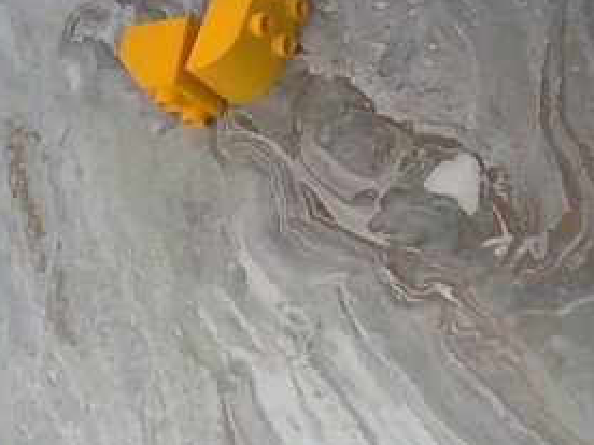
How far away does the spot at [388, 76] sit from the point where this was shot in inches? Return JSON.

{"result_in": 11.9}

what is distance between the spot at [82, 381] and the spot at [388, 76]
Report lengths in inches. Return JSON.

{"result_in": 6.4}

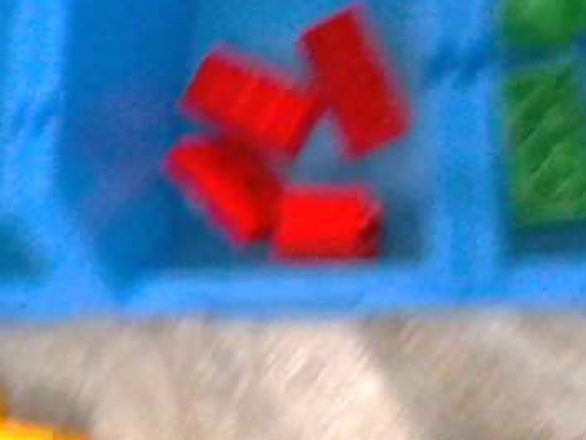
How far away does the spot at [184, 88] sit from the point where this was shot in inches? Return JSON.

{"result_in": 13.7}

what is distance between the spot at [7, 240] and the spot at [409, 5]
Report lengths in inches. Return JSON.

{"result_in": 9.9}

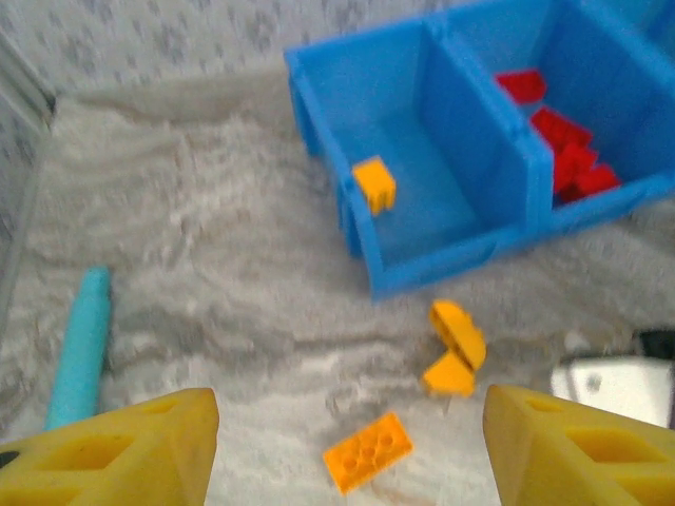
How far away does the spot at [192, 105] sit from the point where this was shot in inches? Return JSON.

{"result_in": 20.6}

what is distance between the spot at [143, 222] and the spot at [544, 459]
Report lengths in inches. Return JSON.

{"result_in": 17.9}

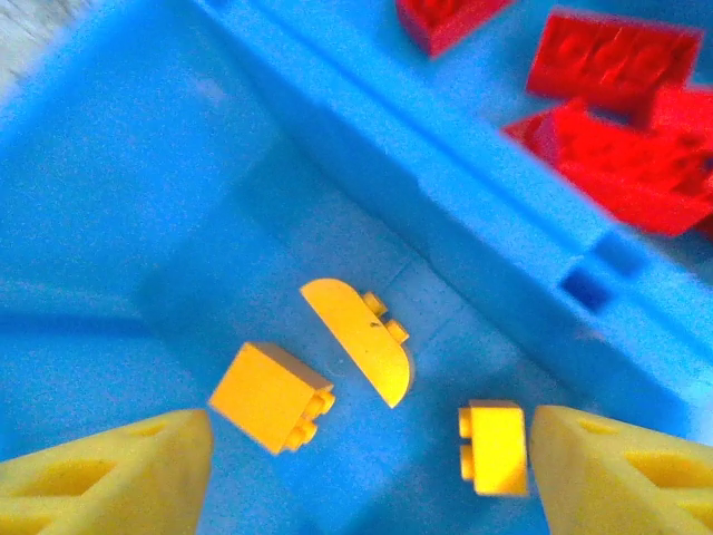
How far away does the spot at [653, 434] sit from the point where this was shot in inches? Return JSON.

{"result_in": 2.9}

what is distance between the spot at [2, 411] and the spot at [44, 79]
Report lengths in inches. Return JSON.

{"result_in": 4.2}

